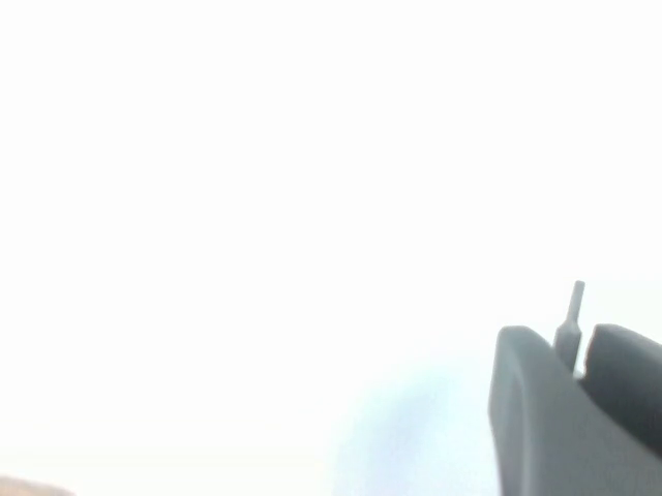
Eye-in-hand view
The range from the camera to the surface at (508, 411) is 10 cm.
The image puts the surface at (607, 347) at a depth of 11 cm.
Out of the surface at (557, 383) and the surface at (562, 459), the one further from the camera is the surface at (557, 383).
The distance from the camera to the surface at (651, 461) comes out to 7 cm.
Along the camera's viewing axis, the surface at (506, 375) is 11 cm out.
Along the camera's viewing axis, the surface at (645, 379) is 10 cm out.
